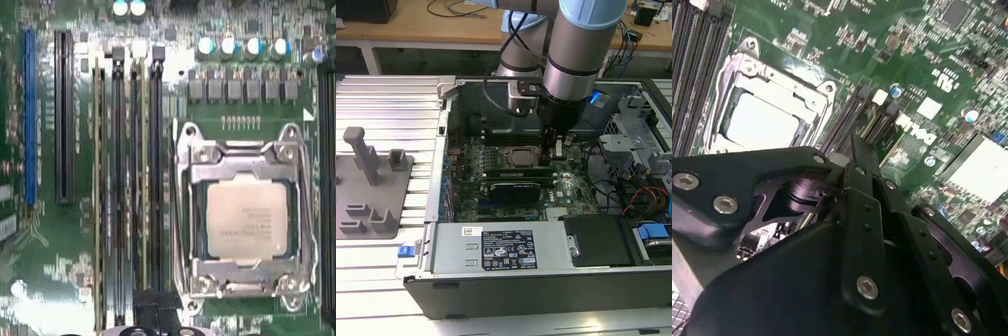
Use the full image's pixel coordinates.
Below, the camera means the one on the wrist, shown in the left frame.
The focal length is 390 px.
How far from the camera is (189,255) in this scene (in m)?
0.207

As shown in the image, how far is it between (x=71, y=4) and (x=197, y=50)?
0.073m

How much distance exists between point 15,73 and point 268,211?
145 mm

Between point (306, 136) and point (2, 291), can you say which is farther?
point (306, 136)

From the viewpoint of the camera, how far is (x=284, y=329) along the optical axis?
0.714 feet

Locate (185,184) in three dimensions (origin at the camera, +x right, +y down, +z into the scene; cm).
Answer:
(0.9, 0.8, 20.8)

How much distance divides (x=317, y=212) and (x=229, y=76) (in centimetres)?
8.9

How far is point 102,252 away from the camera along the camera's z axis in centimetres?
20.2

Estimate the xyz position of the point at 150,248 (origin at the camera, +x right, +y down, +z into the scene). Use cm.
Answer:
(-0.9, 4.3, 20.6)

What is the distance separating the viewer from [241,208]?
0.207 meters

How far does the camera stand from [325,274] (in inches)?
8.59

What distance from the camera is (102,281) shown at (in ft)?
0.662

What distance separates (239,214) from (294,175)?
37 millimetres

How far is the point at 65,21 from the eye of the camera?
0.662ft

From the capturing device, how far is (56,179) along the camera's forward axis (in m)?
0.196

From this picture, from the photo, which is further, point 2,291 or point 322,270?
point 322,270

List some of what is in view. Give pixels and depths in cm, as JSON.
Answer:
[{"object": "processor", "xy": [248, 218], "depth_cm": 20.8}, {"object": "white latch", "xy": [139, 50], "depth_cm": 18.9}]
